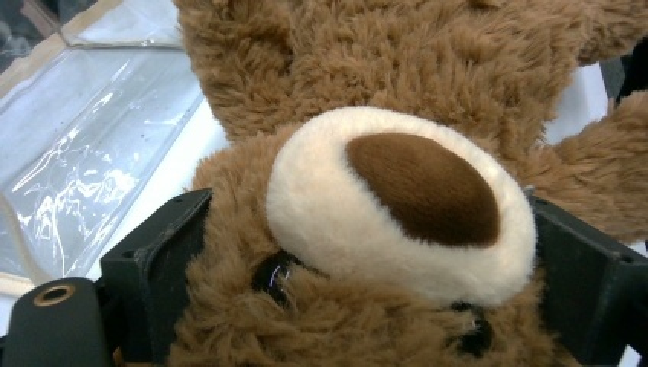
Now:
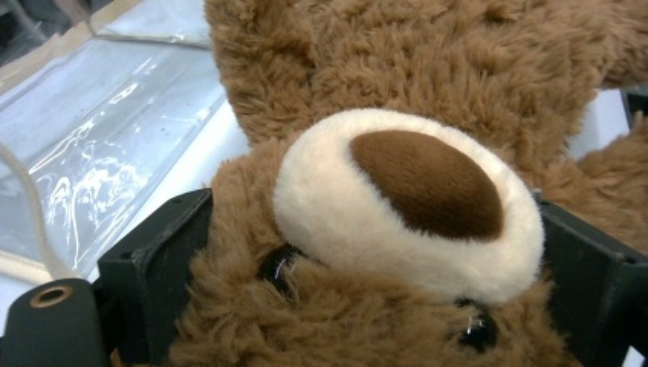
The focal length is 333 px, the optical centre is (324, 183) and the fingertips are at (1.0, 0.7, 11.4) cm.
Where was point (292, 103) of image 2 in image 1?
[272, 93]
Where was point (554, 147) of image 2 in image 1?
[533, 134]
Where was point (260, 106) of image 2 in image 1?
[238, 97]
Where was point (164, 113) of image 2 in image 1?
[143, 119]
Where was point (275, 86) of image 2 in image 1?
[254, 76]
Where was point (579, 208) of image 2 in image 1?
[558, 194]
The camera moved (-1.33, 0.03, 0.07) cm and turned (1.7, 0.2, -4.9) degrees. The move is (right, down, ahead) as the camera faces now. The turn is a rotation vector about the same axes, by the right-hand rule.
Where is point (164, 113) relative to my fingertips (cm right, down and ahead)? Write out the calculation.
Match in image 1: (143, 119)
Lens distortion: small
Corrected for the turn = (143, 119) rotated by (-1.7, -0.2, 4.9) degrees = (148, 114)
Parallax in x = 148 − 164 = -16 px
Pixels from centre = 148 − 324 = -176 px
Depth = (focal length × move right − pixels from centre × move ahead) / parallax = (333 × (-1.33) − (-176) × 0.07) / (-16) = (-442.89 − (-12.32)) / (-16) = -430.57 / (-16) = 26.9 cm
Right of the camera = (x − centre x) × depth / focal length = (164 − 324) × 26.9 / 333 = -12.9 cm
Down from the camera = (y − centre y) × depth / focal length = (113 − 183) × 26.9 / 333 = -5.7 cm
Offset = (right, down, depth) − fingertips = (-12.9, -5.7, 26.9) − (1.0, 0.7, 11.4) = (-13.9, -6.4, 15.5) cm
Between the fingers? no
